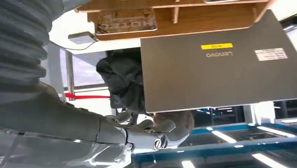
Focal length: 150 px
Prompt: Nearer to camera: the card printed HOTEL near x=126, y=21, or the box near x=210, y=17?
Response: the card printed HOTEL

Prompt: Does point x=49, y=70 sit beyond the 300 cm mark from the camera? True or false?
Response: false

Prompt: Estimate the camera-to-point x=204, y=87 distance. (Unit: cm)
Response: approx. 31.4 cm

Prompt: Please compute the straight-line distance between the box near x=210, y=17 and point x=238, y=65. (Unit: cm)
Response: approx. 20.0 cm

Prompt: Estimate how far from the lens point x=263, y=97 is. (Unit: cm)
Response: approx. 30.4 cm

